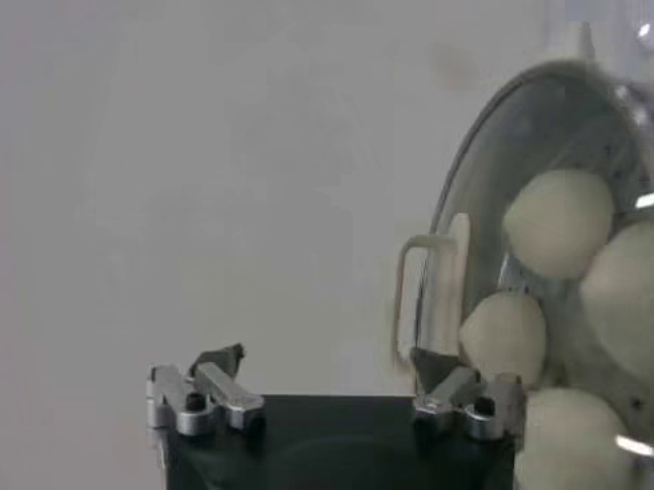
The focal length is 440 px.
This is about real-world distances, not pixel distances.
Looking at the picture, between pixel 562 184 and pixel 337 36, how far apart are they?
44.6 cm

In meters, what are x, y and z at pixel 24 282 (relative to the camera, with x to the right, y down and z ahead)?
(-0.440, 0.055, 0.616)

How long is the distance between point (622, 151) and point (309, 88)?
43.8cm

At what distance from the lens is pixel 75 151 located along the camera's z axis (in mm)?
627

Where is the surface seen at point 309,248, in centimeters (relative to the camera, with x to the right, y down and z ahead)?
(-2.6, 0.5, 64.9)

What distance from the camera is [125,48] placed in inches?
24.68

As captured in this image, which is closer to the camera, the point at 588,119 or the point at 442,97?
the point at 588,119

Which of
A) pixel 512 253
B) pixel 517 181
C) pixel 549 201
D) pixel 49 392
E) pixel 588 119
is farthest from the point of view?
pixel 49 392

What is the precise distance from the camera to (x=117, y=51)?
0.627 metres

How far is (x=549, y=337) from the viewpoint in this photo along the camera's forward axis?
349 mm

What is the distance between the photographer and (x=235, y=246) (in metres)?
0.646

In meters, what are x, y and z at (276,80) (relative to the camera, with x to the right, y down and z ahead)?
(-0.074, -0.239, 0.634)

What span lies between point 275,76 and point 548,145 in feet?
1.398

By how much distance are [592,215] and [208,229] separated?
1.621 feet

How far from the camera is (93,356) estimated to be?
0.619 meters

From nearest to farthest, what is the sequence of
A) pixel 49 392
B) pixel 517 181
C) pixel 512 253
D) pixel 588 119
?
1. pixel 588 119
2. pixel 517 181
3. pixel 512 253
4. pixel 49 392

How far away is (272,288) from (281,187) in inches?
5.92

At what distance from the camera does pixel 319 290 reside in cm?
64.1

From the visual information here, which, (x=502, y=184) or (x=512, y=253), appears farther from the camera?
(x=512, y=253)

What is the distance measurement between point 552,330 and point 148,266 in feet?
1.728

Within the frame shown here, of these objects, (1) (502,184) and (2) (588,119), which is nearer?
(2) (588,119)

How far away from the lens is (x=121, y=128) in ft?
2.058

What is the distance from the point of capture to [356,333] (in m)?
0.635
